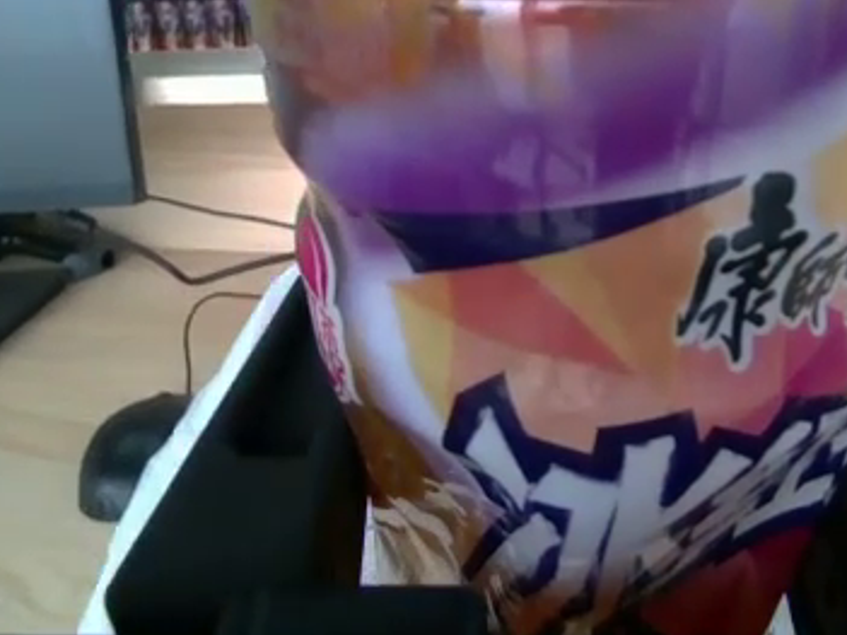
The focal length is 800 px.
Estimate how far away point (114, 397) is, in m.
0.516
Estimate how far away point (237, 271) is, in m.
0.676
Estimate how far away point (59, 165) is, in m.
0.530
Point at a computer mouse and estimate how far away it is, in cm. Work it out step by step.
Position in the image: (133, 430)
Opposite edges: (84, 511), (155, 396)
Span in pixels = sqrt((155 - 84)^2 + (511 - 396)^2) = 135 px
Real span ≈ 6.8 cm
Distance from the camera = focal length * real span / span in pixels = 800 * 6.8 / 135 = 40.3 cm
